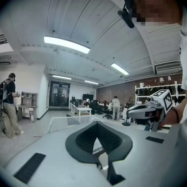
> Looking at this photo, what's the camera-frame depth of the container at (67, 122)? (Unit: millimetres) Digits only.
697
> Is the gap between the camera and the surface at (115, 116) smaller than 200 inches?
Yes.
